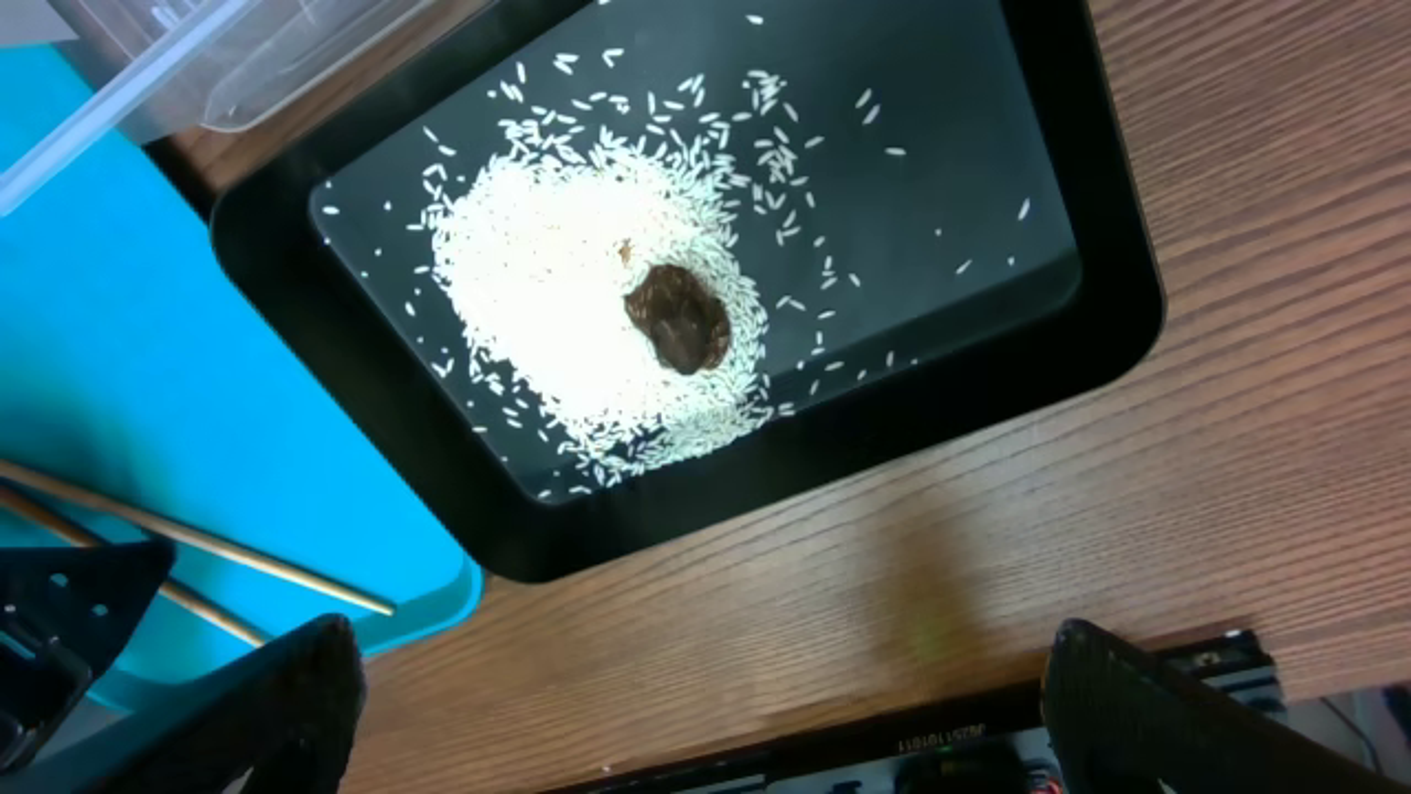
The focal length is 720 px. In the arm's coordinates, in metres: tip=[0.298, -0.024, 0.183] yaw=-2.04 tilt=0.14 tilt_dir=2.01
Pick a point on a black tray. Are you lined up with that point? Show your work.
Black tray: pixel (1021, 334)
Where the gripper would land: (746, 227)
Offset right in the image ≈ 0.102 m
Offset up in the image ≈ -0.035 m
Image right, in the arm's axes = (cos(yaw), sin(yaw)) = (cos(-2.04), sin(-2.04)) = (-0.452, -0.892)
Image up, in the arm's axes = (-sin(yaw), cos(yaw)) = (0.892, -0.452)
Move = offset right × image right + offset up × image up = 0.102 × (-0.452, -0.892) + (-0.035) × (0.892, -0.452) = (-0.077, -0.075) m
Target = tip + move = (0.298, -0.024) + (-0.077, -0.075) = (0.221, -0.099) m
Length of the move = √((-0.077)² + (-0.075)²) = 0.107 m
Lined up (within 0.02 m)? 0.107 ≥ 0.02, so no
